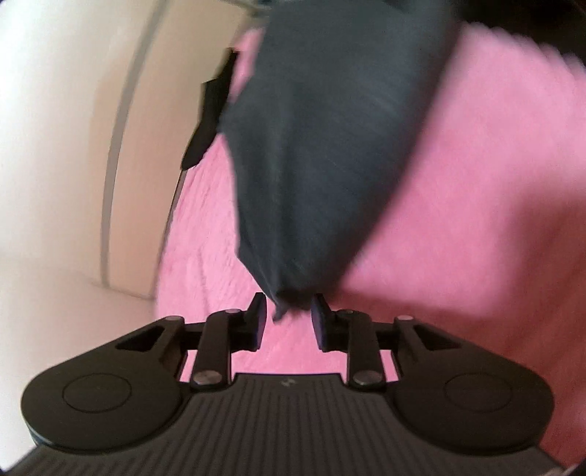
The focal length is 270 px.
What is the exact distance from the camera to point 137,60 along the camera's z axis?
66.7 cm

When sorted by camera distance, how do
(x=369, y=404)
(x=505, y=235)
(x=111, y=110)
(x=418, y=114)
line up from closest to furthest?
(x=369, y=404) → (x=505, y=235) → (x=418, y=114) → (x=111, y=110)

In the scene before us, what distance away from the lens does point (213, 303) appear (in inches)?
17.28

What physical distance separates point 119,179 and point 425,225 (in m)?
1.12

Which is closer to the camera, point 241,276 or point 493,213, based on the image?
point 493,213

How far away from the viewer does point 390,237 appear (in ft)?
0.53

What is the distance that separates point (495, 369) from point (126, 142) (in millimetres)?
1128

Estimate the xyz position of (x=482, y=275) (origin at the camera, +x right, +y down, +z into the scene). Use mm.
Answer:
(95, 17, 111)

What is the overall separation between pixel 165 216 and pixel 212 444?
45.94 inches

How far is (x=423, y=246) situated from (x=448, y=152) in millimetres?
58

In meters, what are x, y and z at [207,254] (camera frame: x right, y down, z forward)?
(-0.168, 0.023, 0.516)

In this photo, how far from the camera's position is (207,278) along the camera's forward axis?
48.7 cm

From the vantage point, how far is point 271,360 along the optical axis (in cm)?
25.8

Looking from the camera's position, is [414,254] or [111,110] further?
[111,110]

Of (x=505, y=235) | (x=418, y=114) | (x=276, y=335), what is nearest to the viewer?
(x=505, y=235)

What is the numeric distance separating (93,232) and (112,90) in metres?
0.65

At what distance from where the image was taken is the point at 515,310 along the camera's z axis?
0.304 ft

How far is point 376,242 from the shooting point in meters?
0.17

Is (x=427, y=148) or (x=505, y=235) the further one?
(x=427, y=148)

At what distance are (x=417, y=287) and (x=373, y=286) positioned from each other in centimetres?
3.3

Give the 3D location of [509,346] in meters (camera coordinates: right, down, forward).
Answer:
(0.104, 0.050, 0.091)

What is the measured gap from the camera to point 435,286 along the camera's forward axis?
0.13m

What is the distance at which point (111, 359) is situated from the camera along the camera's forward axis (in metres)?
0.06
